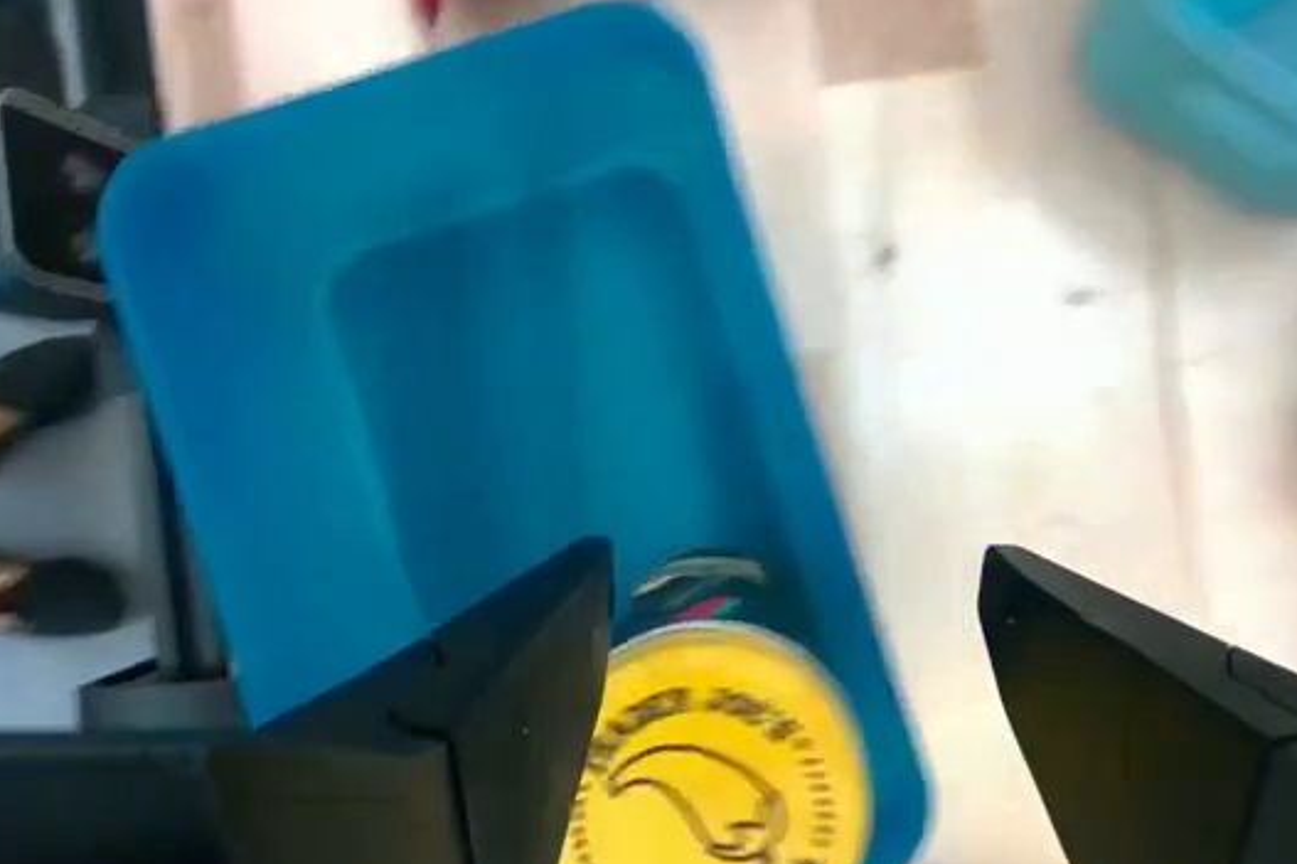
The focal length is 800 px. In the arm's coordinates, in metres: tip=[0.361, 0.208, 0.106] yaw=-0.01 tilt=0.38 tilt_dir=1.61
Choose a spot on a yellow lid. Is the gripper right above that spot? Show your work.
Yellow lid: pixel (722, 784)
Spot straight below the gripper: (774, 515)
Error right in the image ≈ -0.011 m
Error up in the image ≈ -0.030 m
Image right, in the arm's axes = (cos(yaw), sin(yaw)) = (cos(-0.01), sin(-0.01)) = (1.000, -0.010)
Image up, in the arm's axes = (-sin(yaw), cos(yaw)) = (0.010, 1.000)
Move = error right × image right + error up × image up = -0.011 × (1.000, -0.010) + (-0.030) × (0.010, 1.000) = (-0.011, -0.030) m
Goal = tip + move = (0.361, 0.208) + (-0.011, -0.030) = (0.350, 0.178) m
Length of the move = √((-0.011)² + (-0.030)²) = 0.032 m
Lined up (within 0.02 m)? 0.032 ≥ 0.02, so no
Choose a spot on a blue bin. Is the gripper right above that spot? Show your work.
Blue bin: pixel (1204, 80)
Spot straight below the gripper: (774, 515)
Error right in the image ≈ 0.092 m
Error up in the image ≈ 0.098 m
Image right, in the arm's axes = (cos(yaw), sin(yaw)) = (cos(-0.01), sin(-0.01)) = (1.000, -0.010)
Image up, in the arm's axes = (-sin(yaw), cos(yaw)) = (0.010, 1.000)
Move = error right × image right + error up × image up = 0.092 × (1.000, -0.010) + 0.098 × (0.010, 1.000) = (0.093, 0.097) m
Goal = tip + move = (0.361, 0.208) + (0.093, 0.097) = (0.454, 0.305) m
Length of the move = √(0.093² + 0.097²) = 0.134 m
Lined up (within 0.02 m)? 0.134 ≥ 0.02, so no
